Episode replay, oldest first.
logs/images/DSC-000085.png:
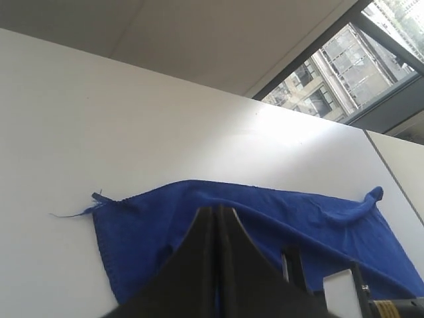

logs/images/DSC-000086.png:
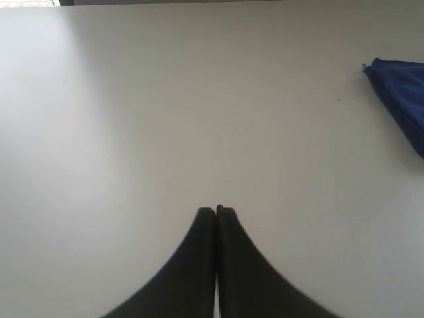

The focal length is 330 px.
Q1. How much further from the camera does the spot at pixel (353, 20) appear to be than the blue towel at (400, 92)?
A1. 22 centimeters

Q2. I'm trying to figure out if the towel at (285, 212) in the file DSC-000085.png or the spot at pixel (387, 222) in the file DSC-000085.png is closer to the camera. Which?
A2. the towel at (285, 212) in the file DSC-000085.png

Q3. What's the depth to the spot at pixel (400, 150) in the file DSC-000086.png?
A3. 32 centimeters

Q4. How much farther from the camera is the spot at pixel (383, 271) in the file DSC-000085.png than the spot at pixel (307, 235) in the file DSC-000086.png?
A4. 32 centimeters

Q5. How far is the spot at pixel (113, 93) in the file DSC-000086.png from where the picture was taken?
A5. 42 centimeters

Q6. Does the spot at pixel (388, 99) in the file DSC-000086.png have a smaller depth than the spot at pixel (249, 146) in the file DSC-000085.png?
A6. yep

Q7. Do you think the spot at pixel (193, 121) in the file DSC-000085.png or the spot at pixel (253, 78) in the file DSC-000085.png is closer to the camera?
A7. the spot at pixel (193, 121) in the file DSC-000085.png

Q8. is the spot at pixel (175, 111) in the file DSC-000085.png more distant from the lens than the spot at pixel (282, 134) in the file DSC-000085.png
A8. nope

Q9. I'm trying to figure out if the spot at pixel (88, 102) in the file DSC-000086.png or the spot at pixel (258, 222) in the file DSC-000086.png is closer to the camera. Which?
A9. the spot at pixel (258, 222) in the file DSC-000086.png

